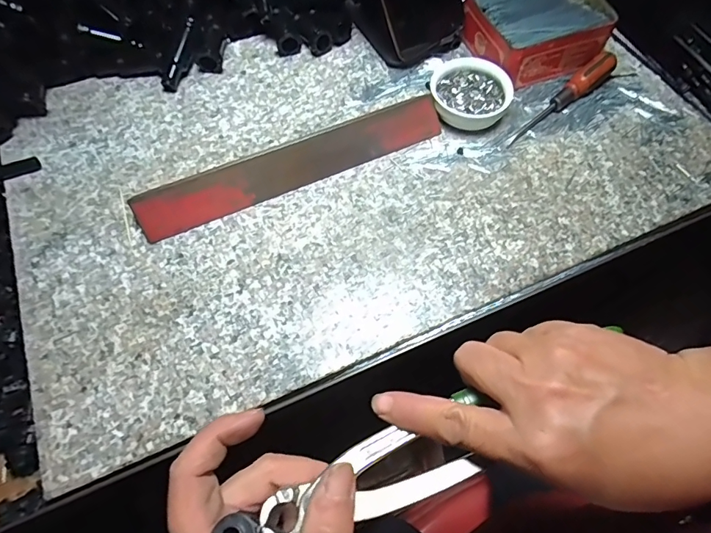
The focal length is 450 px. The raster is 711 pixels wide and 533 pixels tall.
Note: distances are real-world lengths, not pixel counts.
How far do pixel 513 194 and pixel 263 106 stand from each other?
0.24m

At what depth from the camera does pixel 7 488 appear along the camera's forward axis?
320 mm

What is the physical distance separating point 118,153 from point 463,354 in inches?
13.82

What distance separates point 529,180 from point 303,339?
23.5cm

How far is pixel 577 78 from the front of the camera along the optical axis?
0.41 m

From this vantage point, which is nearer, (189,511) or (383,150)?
(189,511)

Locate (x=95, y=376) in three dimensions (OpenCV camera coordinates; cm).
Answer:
(-17.4, 7.5, 32.5)

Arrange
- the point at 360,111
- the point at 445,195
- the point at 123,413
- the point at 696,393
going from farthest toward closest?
1. the point at 360,111
2. the point at 445,195
3. the point at 123,413
4. the point at 696,393

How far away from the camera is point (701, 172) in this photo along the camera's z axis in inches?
15.04

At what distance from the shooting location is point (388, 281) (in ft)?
1.14

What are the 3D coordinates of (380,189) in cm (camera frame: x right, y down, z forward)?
(2.2, -6.6, 38.7)

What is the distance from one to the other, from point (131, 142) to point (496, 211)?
12.75 inches

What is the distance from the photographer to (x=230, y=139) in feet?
1.37

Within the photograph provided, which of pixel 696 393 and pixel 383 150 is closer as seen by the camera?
pixel 696 393

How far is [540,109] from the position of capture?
0.42 m

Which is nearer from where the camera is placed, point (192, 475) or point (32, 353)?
point (192, 475)

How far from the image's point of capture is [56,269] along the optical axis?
365mm

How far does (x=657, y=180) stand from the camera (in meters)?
0.38

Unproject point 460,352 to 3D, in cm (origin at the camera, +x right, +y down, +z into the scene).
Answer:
(5.3, 4.3, 22.2)

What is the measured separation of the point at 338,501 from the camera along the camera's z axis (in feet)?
0.65

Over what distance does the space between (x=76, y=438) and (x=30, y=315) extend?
3.98 inches

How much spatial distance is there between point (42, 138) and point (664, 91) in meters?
0.59

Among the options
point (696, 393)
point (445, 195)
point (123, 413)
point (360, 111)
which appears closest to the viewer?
point (696, 393)
